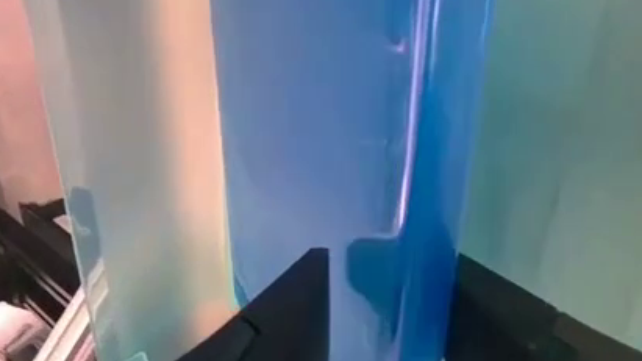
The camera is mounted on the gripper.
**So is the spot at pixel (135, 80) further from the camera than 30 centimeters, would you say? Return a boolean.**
False

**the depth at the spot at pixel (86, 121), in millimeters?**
About 177 millimeters.

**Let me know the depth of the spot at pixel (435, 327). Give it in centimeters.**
About 9.4 centimeters.

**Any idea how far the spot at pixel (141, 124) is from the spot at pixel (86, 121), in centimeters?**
About 2.0 centimeters.

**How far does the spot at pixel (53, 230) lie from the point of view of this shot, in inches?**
About 16.7 inches.

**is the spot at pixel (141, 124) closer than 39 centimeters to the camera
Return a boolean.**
True

